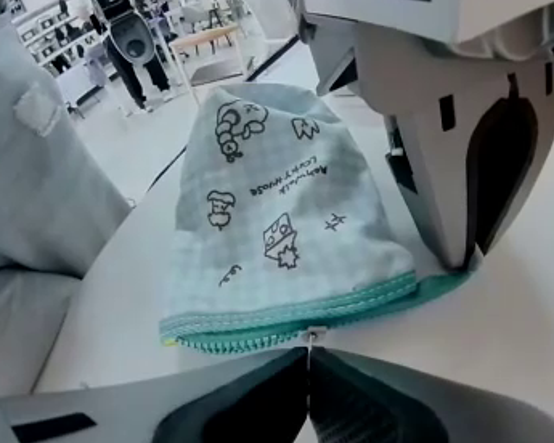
Give an estimate of the distance between point x=503, y=365 and the pouch at x=283, y=215. (Unit: mm) No need to be exact.
Roughly 154 millimetres
the pouch at x=283, y=215 further than 100 millimetres from cam
Reply YES or NO.
YES
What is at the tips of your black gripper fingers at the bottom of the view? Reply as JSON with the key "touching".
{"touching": "zipper pull"}
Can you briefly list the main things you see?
Zippered pouch, two grippers, white work surface, background tables and shelves
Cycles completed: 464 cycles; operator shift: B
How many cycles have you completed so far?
I have completed 464 cycles so far.
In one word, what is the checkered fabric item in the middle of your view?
Pouch
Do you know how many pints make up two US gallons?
16 US pints
